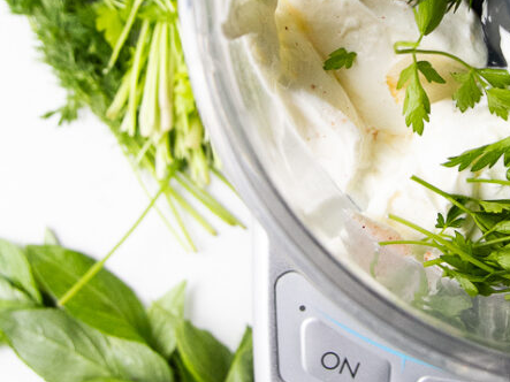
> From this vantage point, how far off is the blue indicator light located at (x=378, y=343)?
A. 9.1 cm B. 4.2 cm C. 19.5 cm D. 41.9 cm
D. 41.9 cm
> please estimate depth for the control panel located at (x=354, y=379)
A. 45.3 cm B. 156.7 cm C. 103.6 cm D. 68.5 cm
A. 45.3 cm
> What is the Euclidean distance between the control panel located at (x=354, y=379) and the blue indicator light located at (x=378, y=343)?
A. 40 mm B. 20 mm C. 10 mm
A. 40 mm
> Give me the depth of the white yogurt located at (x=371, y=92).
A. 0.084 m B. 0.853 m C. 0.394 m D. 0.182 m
C. 0.394 m
